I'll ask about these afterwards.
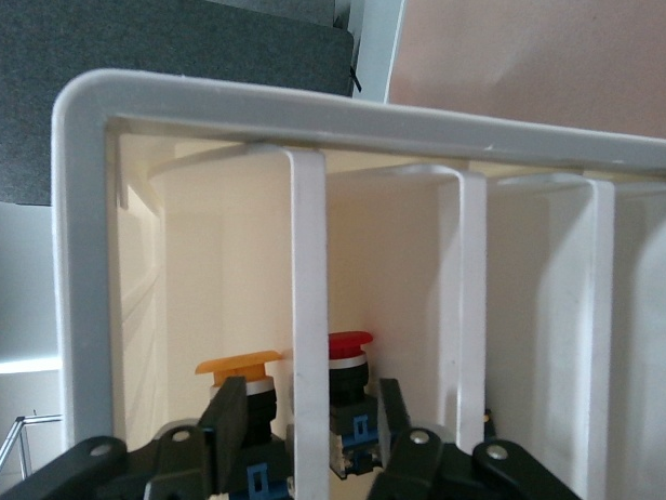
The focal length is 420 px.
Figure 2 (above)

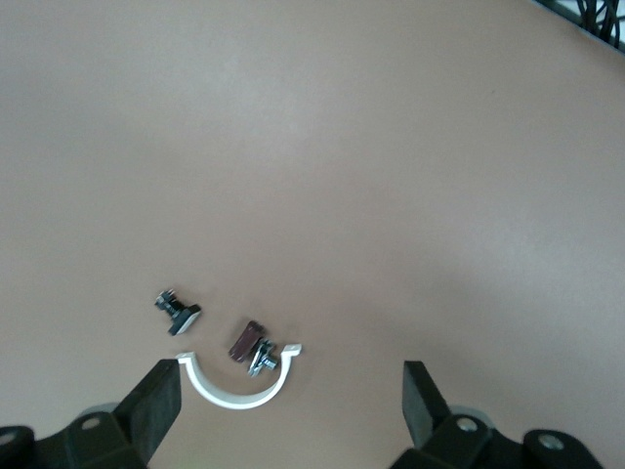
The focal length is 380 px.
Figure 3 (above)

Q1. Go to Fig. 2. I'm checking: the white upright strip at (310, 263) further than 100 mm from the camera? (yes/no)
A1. Yes.

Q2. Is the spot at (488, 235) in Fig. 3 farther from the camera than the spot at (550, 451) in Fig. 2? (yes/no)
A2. Yes.

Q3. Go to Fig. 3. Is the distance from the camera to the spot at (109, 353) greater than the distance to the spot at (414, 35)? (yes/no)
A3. Yes.

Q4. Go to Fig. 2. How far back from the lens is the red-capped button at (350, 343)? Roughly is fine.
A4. 241 mm.

